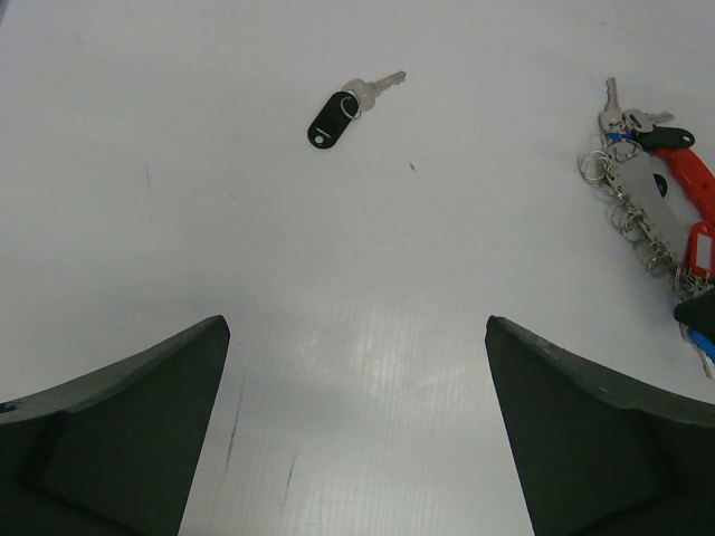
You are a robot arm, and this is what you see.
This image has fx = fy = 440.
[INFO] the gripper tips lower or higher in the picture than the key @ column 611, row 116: Lower.
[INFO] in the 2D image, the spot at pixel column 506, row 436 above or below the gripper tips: Below.
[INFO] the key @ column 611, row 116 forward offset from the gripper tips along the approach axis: 0.24 meters.
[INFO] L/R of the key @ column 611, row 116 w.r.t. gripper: Right.
